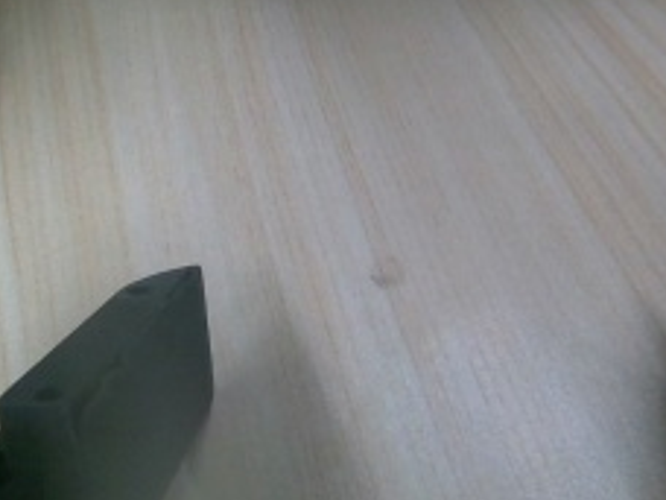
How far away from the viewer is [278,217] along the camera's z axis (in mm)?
121

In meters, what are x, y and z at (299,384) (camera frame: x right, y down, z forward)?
(-0.005, 0.022, 0.104)

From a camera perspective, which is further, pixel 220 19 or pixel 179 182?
pixel 220 19

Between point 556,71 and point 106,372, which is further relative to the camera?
point 556,71

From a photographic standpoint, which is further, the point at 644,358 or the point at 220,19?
the point at 220,19

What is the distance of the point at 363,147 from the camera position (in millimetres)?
127

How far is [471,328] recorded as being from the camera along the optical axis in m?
0.106

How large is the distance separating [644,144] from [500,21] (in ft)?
0.145

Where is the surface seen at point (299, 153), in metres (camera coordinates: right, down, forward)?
(-0.006, -0.019, 0.128)

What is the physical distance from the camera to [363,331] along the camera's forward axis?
0.107 m

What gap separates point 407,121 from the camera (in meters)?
0.130

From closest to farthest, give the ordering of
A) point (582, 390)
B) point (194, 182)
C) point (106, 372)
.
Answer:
point (106, 372)
point (582, 390)
point (194, 182)

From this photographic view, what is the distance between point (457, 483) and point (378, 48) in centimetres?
9.3

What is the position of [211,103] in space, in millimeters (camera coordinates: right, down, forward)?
(-25, -31, 137)

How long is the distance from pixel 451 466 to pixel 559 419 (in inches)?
0.74

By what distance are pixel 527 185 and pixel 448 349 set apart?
0.037 metres

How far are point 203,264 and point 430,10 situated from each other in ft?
0.261

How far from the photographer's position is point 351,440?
0.098m

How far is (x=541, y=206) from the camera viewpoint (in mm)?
117

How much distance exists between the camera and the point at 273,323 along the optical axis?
0.110 meters

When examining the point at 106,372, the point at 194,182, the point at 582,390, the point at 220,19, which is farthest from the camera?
the point at 220,19

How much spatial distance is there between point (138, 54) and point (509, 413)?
4.34 inches

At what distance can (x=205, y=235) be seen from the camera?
4.73 inches
